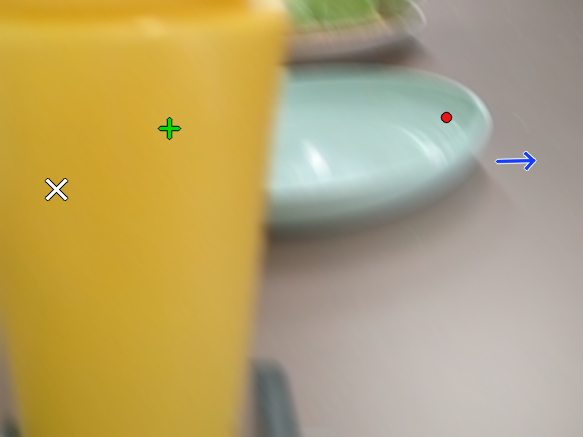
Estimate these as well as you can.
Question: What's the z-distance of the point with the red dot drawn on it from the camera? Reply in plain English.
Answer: The point with the red dot drawn on it sits about 0.402 m away.

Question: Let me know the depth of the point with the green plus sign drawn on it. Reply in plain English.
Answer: About 0.072 m.

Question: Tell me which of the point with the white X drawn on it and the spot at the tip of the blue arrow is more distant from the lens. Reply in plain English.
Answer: The spot at the tip of the blue arrow sits farther back.

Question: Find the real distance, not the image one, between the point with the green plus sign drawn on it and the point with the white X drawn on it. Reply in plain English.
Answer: Somewhere around 0.014 m.

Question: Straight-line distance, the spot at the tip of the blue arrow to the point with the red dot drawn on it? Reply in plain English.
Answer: The distance is about 0.052 m.

